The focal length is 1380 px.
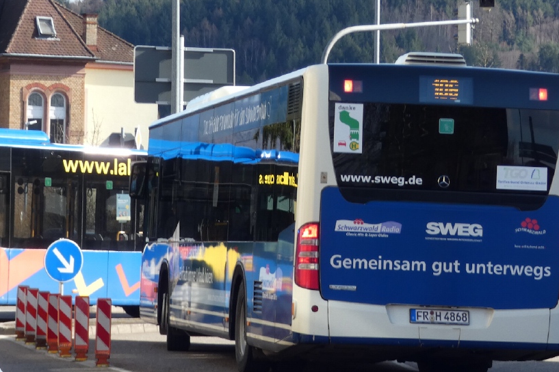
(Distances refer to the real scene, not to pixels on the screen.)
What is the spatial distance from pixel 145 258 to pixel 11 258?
596cm

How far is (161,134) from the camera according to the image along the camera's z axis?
20.1m

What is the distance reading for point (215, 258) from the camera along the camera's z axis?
1607cm

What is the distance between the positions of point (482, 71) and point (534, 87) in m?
0.51

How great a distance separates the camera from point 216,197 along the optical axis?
16.2 metres

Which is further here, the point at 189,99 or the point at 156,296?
the point at 189,99

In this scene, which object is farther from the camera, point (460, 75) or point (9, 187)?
point (9, 187)

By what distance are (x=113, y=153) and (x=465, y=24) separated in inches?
346

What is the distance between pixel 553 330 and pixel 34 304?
377 inches

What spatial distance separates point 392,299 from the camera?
496 inches

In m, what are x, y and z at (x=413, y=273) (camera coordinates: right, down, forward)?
(1.23, 0.80, 12.62)

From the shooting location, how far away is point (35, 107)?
74918 mm

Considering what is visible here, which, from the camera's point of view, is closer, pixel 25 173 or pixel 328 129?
pixel 328 129

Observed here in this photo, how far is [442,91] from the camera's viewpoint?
42.2ft

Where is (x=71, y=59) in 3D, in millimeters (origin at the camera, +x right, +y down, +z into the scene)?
(-11301, -6867, 75154)

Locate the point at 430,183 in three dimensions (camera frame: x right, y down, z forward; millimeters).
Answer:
(1402, -22, 12725)

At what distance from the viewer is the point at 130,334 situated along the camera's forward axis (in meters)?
22.5

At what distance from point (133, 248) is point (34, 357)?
9154 mm

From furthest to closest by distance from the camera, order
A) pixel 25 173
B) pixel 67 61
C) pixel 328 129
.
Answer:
pixel 67 61, pixel 25 173, pixel 328 129

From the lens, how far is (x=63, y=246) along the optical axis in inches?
788

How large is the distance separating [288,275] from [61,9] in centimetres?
6864

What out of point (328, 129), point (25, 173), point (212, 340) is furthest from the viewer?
point (25, 173)

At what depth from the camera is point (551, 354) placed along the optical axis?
1268cm
